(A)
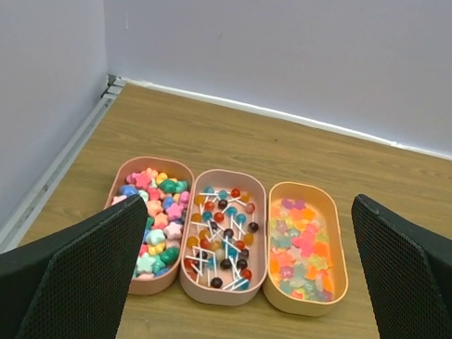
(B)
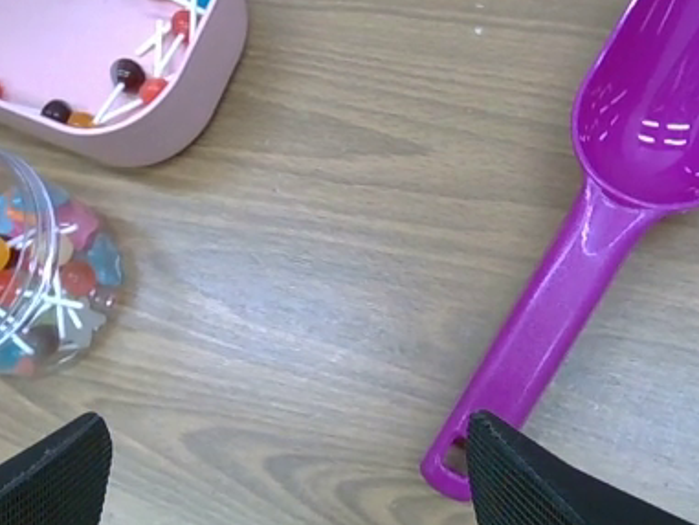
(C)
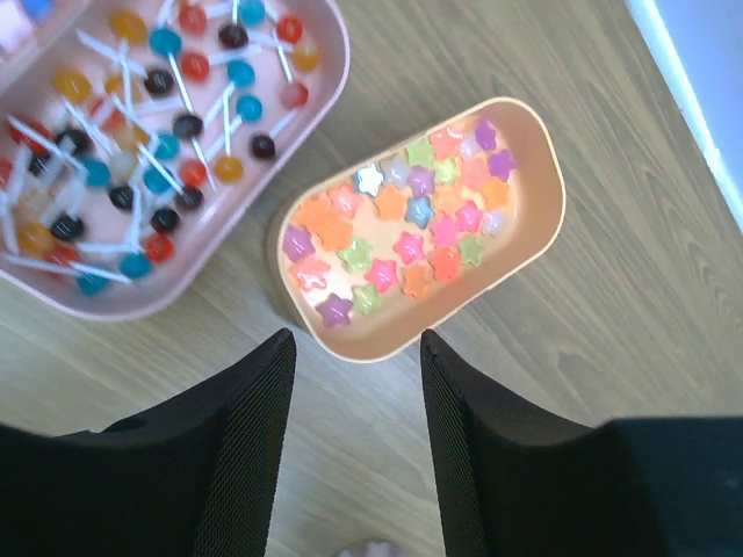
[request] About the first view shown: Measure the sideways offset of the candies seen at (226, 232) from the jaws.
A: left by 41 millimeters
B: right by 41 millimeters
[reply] A
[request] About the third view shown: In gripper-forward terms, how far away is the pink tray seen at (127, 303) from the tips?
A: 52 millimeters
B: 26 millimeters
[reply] A
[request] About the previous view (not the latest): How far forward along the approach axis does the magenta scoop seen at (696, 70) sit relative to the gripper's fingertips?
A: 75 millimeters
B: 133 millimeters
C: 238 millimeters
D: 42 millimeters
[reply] B
